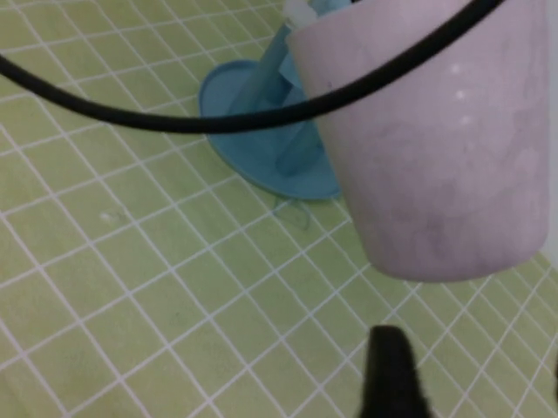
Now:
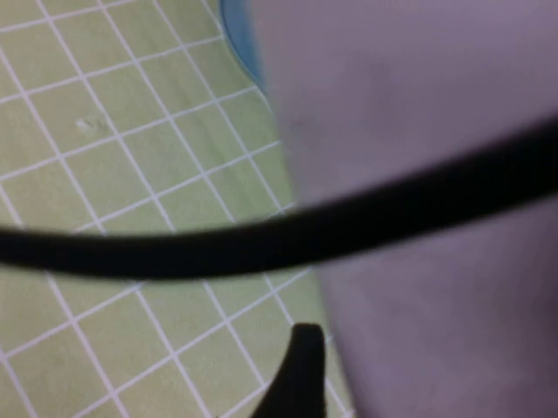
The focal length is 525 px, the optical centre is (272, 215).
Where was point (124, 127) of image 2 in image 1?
[139, 215]
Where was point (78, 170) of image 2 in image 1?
[107, 253]
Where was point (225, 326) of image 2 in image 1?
[248, 374]
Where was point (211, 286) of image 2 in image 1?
[230, 340]
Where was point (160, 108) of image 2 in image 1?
[165, 197]
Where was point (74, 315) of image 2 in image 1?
[121, 376]
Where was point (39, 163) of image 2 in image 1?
[74, 250]
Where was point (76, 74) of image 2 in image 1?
[93, 176]
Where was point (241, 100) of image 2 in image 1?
[228, 186]
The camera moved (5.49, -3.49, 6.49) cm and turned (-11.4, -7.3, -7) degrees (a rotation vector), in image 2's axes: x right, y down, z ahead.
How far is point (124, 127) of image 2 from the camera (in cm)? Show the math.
In image 1: (139, 215)
Lens distortion: small
Corrected for the turn = (139, 215) rotated by (11.4, 7.3, 7) degrees = (214, 98)
Parallax in x = 214 - 124 = 90 px
Pixels from centre = 214 - 272 = -58 px
Depth = (focal length * move right - pixels from centre * move ahead) / parallax = (525 * 5.49 - (-58) * 6.49) / 90 = (2882.25 - (-376.42)) / 90 = 3258.67 / 90 = 36.2 cm
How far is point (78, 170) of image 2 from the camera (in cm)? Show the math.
In image 1: (107, 253)
Lens distortion: small
Corrected for the turn = (107, 253) rotated by (11.4, 7.3, 7) degrees = (180, 133)
Parallax in x = 180 - 78 = 102 px
Pixels from centre = 180 - 272 = -92 px
Depth = (focal length * move right - pixels from centre * move ahead) / parallax = (525 * 5.49 - (-92) * 6.49) / 102 = (2882.25 - (-597.08)) / 102 = 3479.33 / 102 = 34.1 cm
